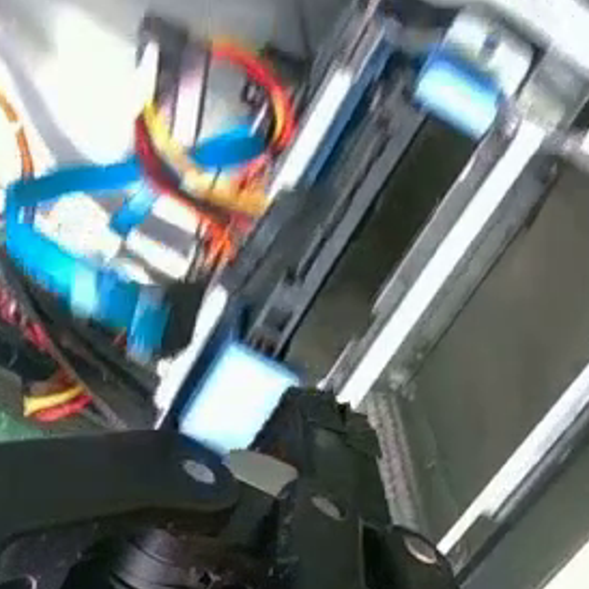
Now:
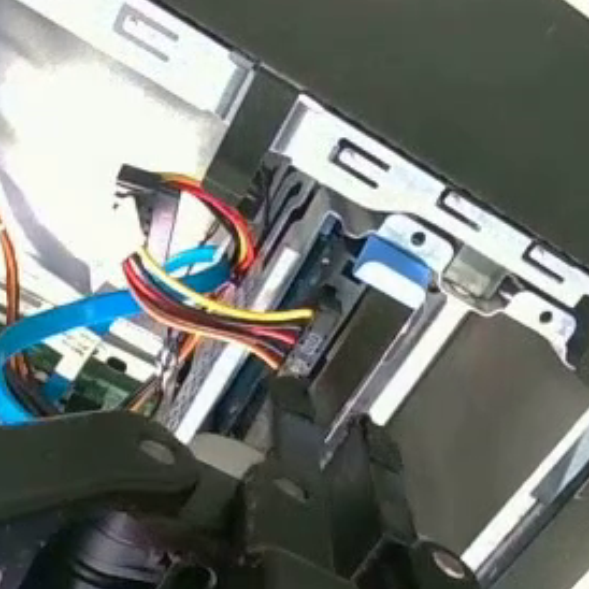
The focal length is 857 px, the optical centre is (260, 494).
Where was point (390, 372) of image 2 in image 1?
[445, 227]
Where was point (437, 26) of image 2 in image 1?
out of view
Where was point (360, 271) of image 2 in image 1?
[419, 95]
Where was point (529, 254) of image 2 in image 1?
out of view
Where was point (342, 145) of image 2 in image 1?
out of view
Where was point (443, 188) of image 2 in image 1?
out of view
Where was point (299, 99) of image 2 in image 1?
out of view
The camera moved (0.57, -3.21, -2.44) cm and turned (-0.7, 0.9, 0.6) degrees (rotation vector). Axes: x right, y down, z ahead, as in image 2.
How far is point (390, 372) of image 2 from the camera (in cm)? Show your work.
Match in image 1: (445, 227)
Lens distortion: small
With the camera's turn undone = (445, 227) rotated by (0.7, -0.9, -0.6) degrees = (429, 214)
Disparity in y = 214 - 372 = -158 px
Pixels from centre = 214 - 494 = -280 px
Depth = (focal length × move down - pixels from centre × move ahead) / disparity = (857 × (-3.21) - (-280) × (-2.44)) / (-158) = (-2750.97 - 683.2) / (-158) = -3434.17 / (-158) = 21.7 cm
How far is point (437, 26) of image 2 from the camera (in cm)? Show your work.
Match in image 1: out of view, so can't triangulate
Depth ≈ 15.2 cm
